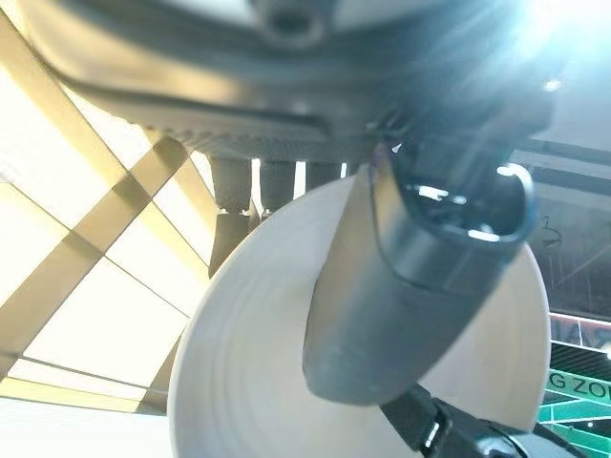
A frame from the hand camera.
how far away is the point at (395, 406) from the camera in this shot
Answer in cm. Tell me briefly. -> Looks like 9.4 cm.
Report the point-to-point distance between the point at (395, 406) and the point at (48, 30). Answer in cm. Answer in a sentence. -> They're about 11.0 cm apart.
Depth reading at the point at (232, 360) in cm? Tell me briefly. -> Approximately 7.0 cm.
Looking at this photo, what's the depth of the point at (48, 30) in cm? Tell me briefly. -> Maybe 2.5 cm.
